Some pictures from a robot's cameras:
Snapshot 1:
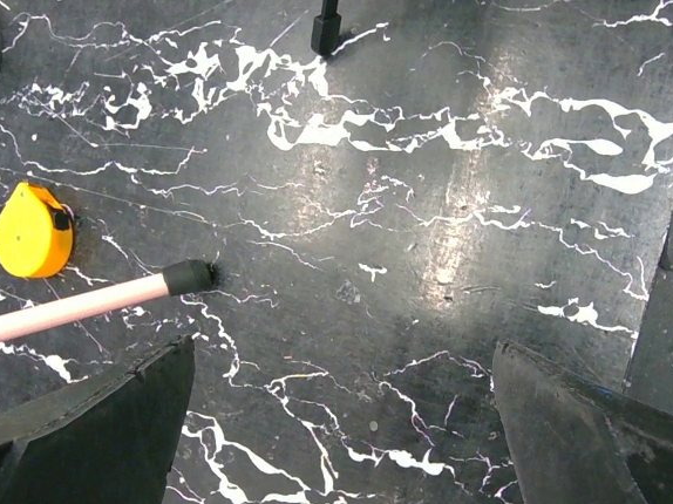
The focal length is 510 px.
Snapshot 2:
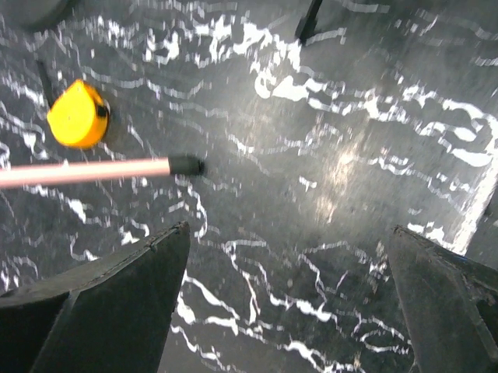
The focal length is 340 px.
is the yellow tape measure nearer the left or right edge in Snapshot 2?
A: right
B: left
B

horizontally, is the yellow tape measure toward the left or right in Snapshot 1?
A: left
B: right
A

